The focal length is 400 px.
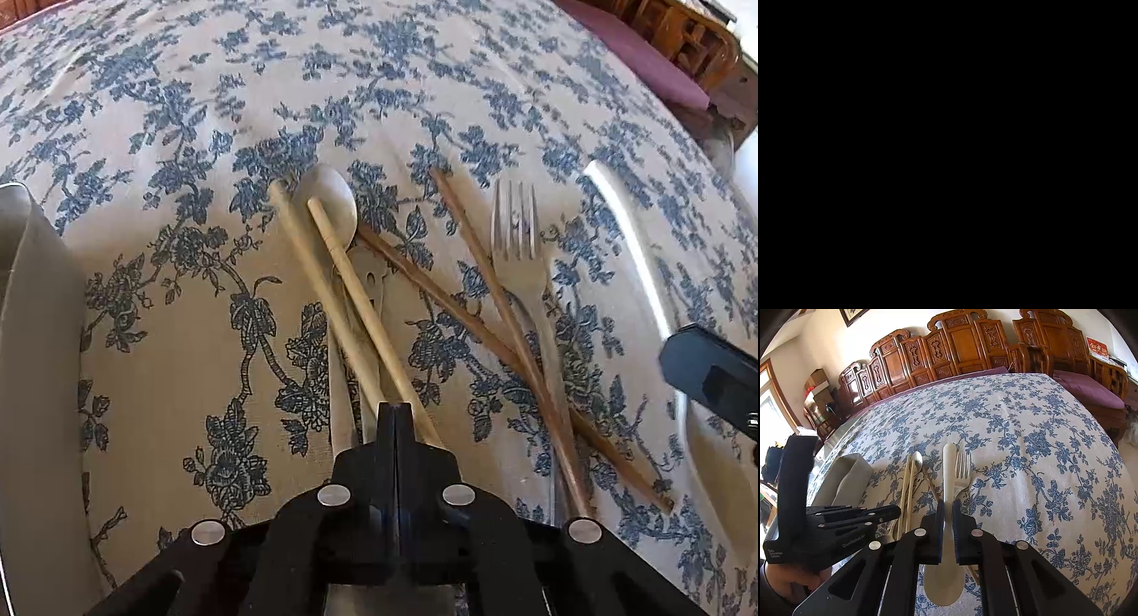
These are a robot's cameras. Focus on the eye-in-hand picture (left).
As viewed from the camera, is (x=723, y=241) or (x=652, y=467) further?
(x=723, y=241)

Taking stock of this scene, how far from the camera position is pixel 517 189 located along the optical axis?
21.0 cm

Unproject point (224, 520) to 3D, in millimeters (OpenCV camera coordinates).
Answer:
(-54, 72, 117)

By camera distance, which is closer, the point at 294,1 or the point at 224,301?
the point at 224,301

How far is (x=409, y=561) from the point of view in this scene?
0.216 ft

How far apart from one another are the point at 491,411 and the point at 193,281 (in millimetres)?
132

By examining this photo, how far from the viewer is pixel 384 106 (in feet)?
0.754

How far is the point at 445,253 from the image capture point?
0.181 meters

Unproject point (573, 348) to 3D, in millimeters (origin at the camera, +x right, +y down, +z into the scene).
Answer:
(88, 18, 168)

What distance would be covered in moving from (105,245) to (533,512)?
8.62 inches

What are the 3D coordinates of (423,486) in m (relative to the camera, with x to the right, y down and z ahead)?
(0.010, 0.041, 0.085)

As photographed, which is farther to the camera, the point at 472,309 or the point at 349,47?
the point at 349,47

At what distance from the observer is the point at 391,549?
2.71 inches

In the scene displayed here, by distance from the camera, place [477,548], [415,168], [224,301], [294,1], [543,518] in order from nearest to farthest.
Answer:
[477,548]
[543,518]
[224,301]
[415,168]
[294,1]

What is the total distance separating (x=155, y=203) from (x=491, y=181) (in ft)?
0.584

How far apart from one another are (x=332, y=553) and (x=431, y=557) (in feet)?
0.063

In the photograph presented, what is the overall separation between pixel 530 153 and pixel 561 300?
0.110m

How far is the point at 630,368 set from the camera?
0.548ft

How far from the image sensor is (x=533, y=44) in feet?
1.097

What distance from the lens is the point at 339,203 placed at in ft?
0.573

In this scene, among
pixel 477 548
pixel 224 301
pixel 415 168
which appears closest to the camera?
pixel 477 548

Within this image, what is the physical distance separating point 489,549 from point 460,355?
10.1 centimetres

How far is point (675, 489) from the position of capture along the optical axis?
0.458 feet
